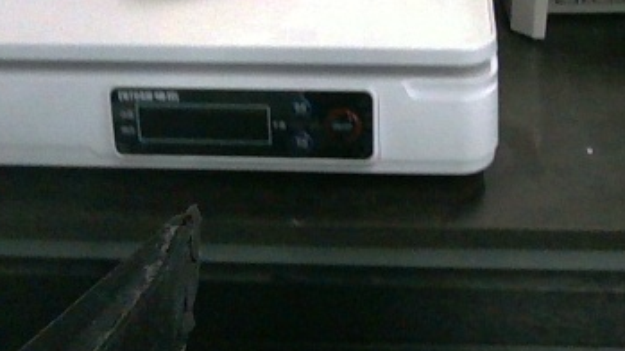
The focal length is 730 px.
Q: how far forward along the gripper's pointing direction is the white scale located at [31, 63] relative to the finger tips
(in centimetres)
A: 23.4 centimetres.
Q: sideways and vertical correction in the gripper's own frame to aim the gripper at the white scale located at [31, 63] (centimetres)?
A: 20.5 centimetres to the left and 10.7 centimetres down.
